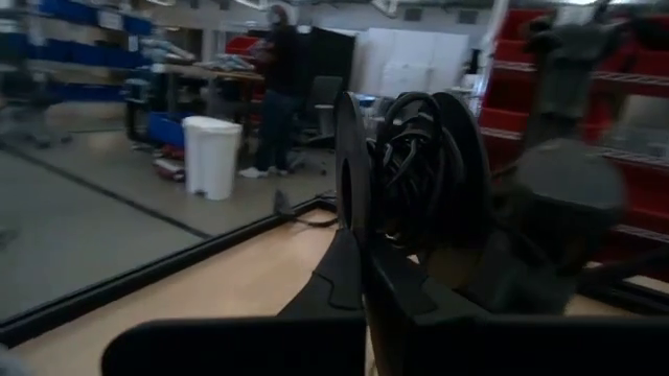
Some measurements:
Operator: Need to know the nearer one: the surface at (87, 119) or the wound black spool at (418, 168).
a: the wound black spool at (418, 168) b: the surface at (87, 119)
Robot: a: the wound black spool at (418, 168)
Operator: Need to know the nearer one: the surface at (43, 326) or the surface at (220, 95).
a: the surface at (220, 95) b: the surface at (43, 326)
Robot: b: the surface at (43, 326)
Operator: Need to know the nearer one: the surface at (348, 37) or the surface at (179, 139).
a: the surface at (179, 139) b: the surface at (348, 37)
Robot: a: the surface at (179, 139)
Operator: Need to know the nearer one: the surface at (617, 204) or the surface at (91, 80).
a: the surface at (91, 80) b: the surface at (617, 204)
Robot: b: the surface at (617, 204)
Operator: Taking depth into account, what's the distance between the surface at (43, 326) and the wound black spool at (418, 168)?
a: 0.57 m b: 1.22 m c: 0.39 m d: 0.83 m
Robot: c: 0.39 m
